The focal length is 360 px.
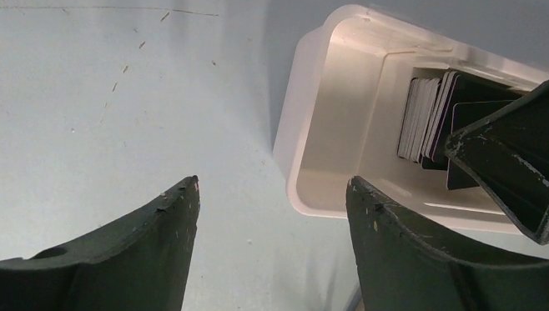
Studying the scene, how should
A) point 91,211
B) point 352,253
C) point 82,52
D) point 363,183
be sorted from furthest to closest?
1. point 352,253
2. point 91,211
3. point 82,52
4. point 363,183

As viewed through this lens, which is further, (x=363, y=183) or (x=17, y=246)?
(x=17, y=246)

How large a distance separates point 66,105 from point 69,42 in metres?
0.032

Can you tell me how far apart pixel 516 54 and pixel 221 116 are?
0.736ft

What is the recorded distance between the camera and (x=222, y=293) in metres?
0.240

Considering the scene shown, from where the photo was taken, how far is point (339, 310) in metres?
0.272

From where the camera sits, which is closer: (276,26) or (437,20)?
(276,26)

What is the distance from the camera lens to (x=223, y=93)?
0.207 metres

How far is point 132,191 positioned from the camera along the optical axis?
0.206 meters

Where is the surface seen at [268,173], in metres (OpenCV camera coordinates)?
(-0.004, 0.011, 0.228)

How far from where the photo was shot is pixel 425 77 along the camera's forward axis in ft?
0.752

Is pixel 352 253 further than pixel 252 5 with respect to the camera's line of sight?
Yes

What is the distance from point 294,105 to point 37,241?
0.159 metres

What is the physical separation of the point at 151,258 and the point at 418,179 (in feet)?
0.673

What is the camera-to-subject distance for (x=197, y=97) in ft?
0.668

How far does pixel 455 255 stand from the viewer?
0.234 ft

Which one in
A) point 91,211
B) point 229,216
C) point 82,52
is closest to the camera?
point 82,52

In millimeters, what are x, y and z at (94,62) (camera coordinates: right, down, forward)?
(-94, -48, 184)

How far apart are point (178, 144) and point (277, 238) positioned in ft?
0.296

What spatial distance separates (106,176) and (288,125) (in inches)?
4.13

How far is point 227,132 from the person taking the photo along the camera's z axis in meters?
0.214

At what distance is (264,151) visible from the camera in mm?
223

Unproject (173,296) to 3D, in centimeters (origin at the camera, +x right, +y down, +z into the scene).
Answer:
(-3.2, 4.4, 11.4)
